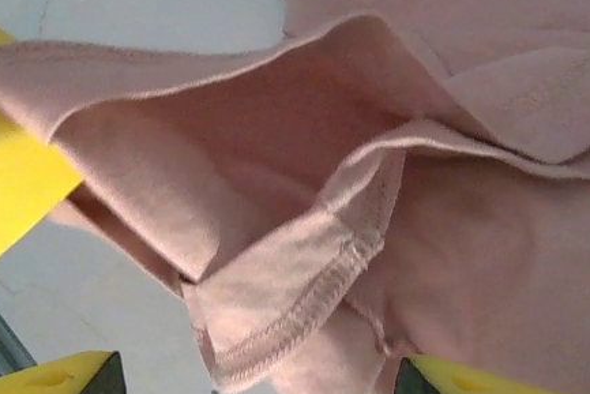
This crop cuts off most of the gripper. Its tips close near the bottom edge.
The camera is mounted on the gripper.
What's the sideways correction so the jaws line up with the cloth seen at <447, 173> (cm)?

I'd say 7 centimeters right.

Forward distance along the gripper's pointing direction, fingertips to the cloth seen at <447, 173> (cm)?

10 centimeters along the approach axis.

